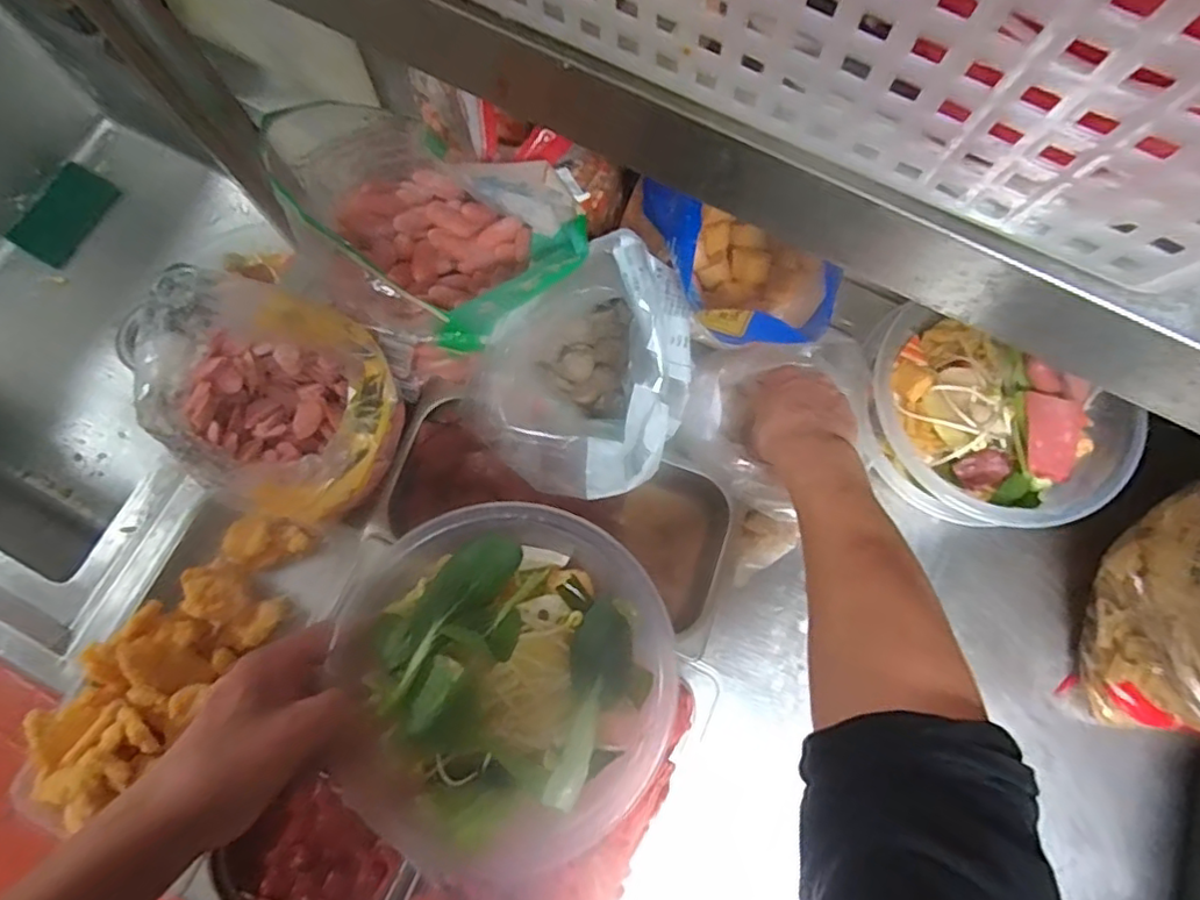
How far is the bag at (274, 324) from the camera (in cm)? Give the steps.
Endpoints: (118, 338), (392, 452)
Real span ≈ 24.4 cm
Apparent span = √((392 - 118)² + (452 - 338)²) = 297 px
Focal length ≈ 670 px
Depth = focal length · real span / apparent span = 670 · 24.4 / 297 = 55.0 cm
